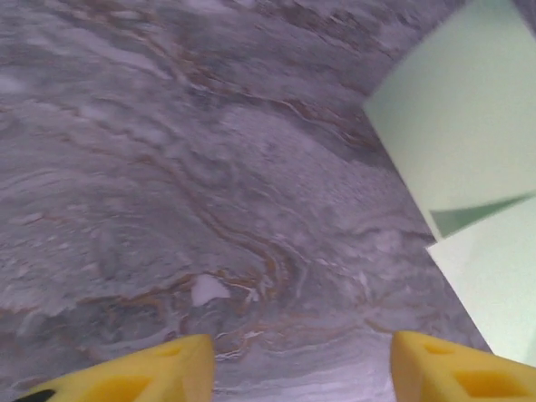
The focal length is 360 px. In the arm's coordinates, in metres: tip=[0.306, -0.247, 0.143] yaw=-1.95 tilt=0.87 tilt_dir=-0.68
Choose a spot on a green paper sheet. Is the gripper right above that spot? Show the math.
Green paper sheet: pixel (474, 117)
Going straight down, the gripper lands at: (227, 354)
Offset right in the image ≈ 0.118 m
Offset up in the image ≈ 0.126 m
Image right, in the arm's axes = (cos(yaw), sin(yaw)) = (cos(-1.95), sin(-1.95)) = (-0.370, -0.929)
Image up, in the arm's axes = (-sin(yaw), cos(yaw)) = (0.929, -0.370)
Move = offset right × image right + offset up × image up = 0.118 × (-0.370, -0.929) + 0.126 × (0.929, -0.370) = (0.073, -0.156) m
New position = tip + move = (0.306, -0.247) + (0.073, -0.156) = (0.379, -0.403) m
Distance to move = √(0.073² + (-0.156)²) = 0.172 m
Lined up (within 0.02 m)? 0.172 ≥ 0.02, so no
